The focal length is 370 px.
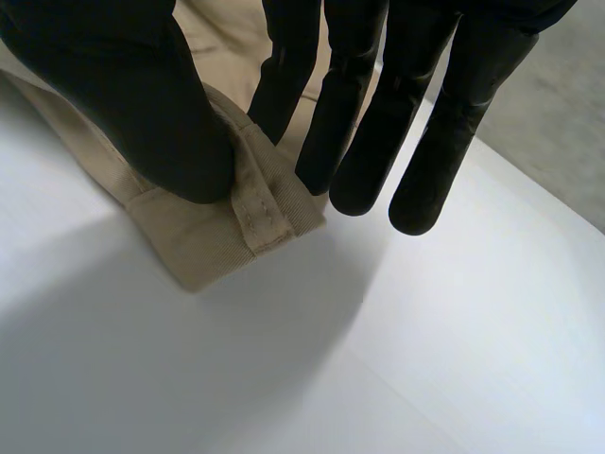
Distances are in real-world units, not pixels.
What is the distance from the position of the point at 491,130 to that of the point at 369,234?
0.475 meters

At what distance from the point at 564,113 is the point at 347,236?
510 mm

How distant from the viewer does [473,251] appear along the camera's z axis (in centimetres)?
25.5

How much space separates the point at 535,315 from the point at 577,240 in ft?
0.799

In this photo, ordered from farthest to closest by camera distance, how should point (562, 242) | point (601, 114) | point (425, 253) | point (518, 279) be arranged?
point (601, 114) > point (562, 242) > point (518, 279) > point (425, 253)

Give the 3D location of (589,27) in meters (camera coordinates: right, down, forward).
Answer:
(0.376, -0.254, 0.479)

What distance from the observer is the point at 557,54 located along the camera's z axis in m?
0.504

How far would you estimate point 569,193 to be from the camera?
0.561 metres

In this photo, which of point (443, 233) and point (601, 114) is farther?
point (601, 114)

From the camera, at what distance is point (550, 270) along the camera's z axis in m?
0.303

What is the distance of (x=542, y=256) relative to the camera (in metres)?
0.319

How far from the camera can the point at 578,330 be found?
0.266 m

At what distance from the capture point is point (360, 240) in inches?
7.82

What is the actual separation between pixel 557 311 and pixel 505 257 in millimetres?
52

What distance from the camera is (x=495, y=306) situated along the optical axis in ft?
0.757

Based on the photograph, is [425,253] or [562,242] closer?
[425,253]

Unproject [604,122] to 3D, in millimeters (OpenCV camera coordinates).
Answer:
(422, -140, 510)

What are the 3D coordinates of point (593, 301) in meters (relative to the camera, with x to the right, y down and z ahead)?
(0.257, 0.068, 0.322)

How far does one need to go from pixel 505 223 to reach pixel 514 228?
1.1 centimetres

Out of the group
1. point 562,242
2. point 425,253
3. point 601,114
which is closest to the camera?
point 425,253

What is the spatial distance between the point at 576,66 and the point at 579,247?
0.859ft

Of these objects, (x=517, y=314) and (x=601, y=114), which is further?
(x=601, y=114)

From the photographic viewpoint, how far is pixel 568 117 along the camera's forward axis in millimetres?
525
